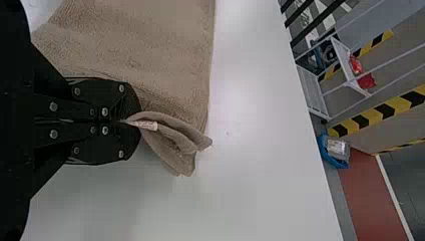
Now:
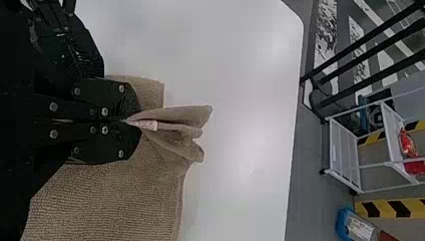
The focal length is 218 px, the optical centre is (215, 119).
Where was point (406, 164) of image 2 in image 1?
[359, 80]
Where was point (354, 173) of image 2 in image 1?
[321, 104]
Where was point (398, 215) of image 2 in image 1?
[360, 126]
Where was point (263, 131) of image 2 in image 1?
[262, 19]
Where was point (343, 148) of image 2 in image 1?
[308, 86]
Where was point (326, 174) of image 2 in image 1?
hidden
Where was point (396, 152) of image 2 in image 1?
[350, 73]
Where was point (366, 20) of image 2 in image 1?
out of view
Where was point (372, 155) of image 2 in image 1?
[332, 86]
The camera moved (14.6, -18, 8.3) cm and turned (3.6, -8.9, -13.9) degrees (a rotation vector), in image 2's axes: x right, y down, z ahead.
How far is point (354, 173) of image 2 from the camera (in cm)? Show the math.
Same point in image 1: (321, 104)
Lens distortion: small
Without the rotation = (321, 104) rotated by (-3.6, 8.9, 13.9) degrees = (365, 150)
Parallax in y = 150 − 173 = -23 px
Pixels from centre = 150 − 119 = 31 px
Depth = (focal length × move down − pixels from centre × move ahead) ÷ parallax = (218 × (-18) − 31 × 8.3) ÷ (-23) = (-3924 − 257.3) ÷ (-23) = -4181.3 ÷ (-23) = 181.8 cm
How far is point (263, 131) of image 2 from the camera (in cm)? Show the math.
Same point in image 1: (262, 19)
Lens distortion: small
Without the rotation = (262, 19) rotated by (-3.6, 8.9, 13.9) degrees = (319, 49)
Parallax in y = 49 − 131 = -82 px
Pixels from centre = 49 − 119 = -70 px
Depth = (focal length × move down − pixels from centre × move ahead) ÷ parallax = (218 × (-18) − (-70) × 8.3) ÷ (-82) = (-3924 − (-581)) ÷ (-82) = -3343 ÷ (-82) = 40.8 cm
